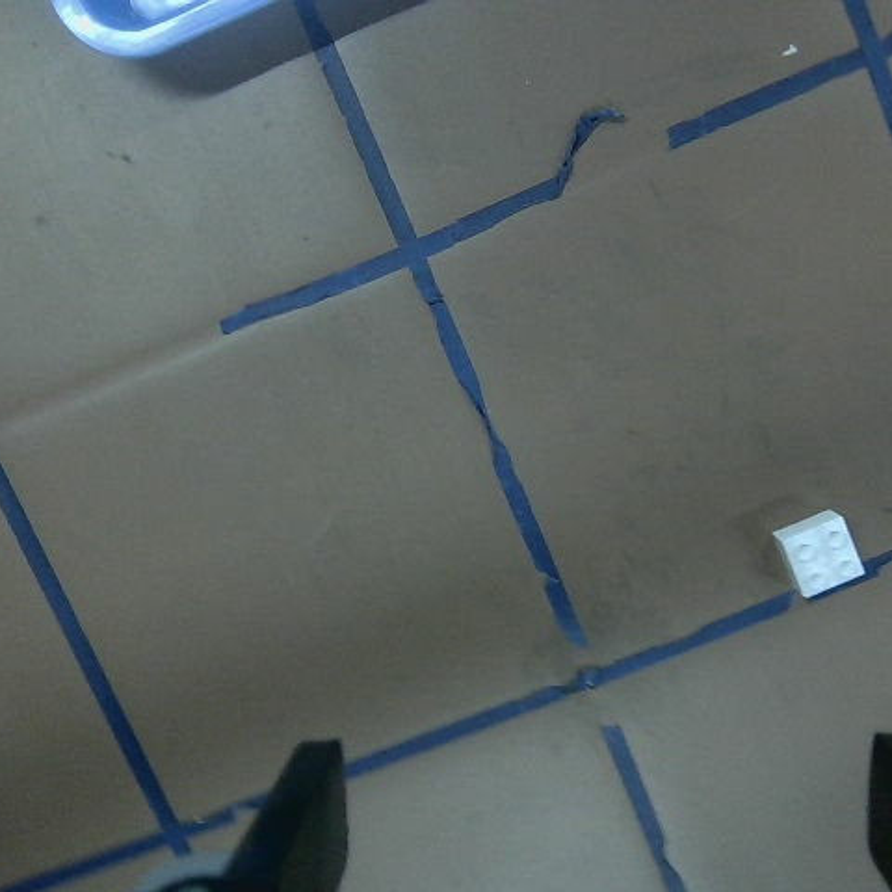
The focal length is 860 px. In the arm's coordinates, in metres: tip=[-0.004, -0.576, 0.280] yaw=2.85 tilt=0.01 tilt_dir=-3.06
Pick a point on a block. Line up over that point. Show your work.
Block: pixel (818, 549)
Going straight down, the gripper lands at: (559, 513)
Error right in the image: about 0.125 m
Error up in the image: about -0.016 m
Image right, in the arm's axes = (cos(yaw), sin(yaw)) = (cos(2.85), sin(2.85)) = (-0.958, 0.287)
Image up, in the arm's axes = (-sin(yaw), cos(yaw)) = (-0.287, -0.958)
Move = error right * image right + error up * image up = 0.125 * (-0.958, 0.287) + (-0.016) * (-0.287, -0.958) = (-0.115, 0.051) m
Target = tip + move = (-0.004, -0.576) + (-0.115, 0.051) = (-0.119, -0.525) m
Length of the move = sqrt((-0.115)^2 + 0.051^2) = 0.126 m
Already lined up (within 0.02 m)? 0.126 >= 0.02, so no
